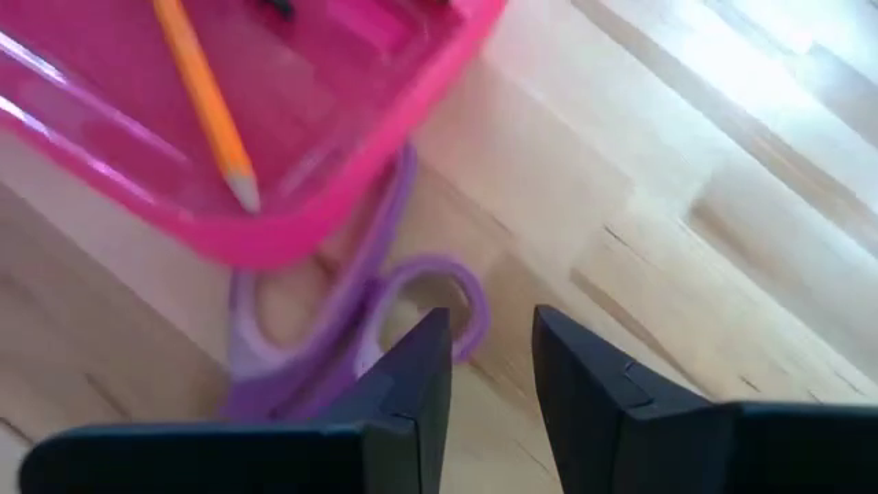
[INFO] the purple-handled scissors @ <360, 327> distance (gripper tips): 1.6 in
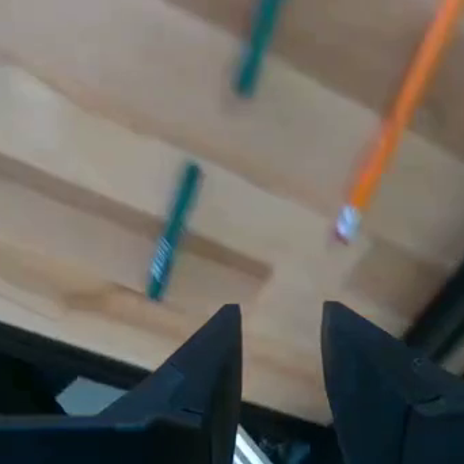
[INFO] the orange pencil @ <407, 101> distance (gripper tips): 5.1 in
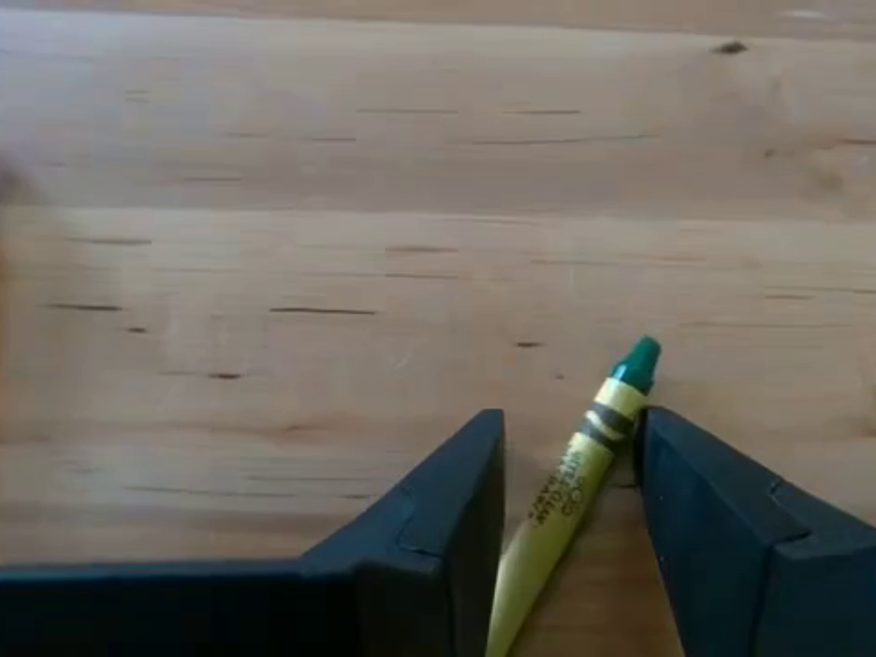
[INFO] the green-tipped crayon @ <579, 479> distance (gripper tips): 0.4 in
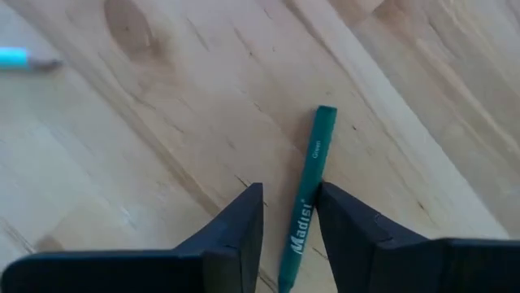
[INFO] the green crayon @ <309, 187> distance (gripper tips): 0.5 in
